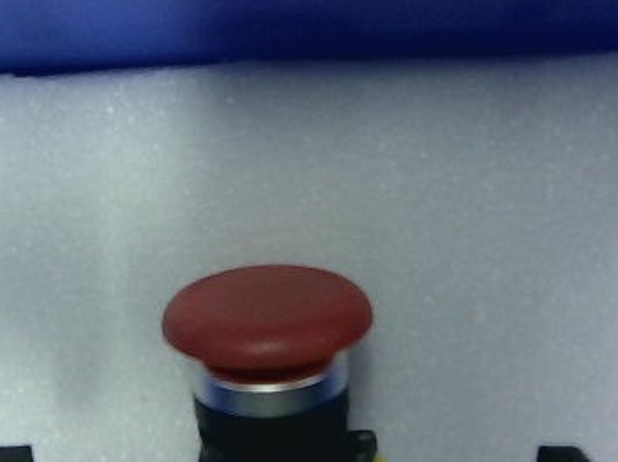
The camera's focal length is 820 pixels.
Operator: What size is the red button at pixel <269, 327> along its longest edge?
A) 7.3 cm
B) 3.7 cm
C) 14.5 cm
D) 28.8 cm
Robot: B
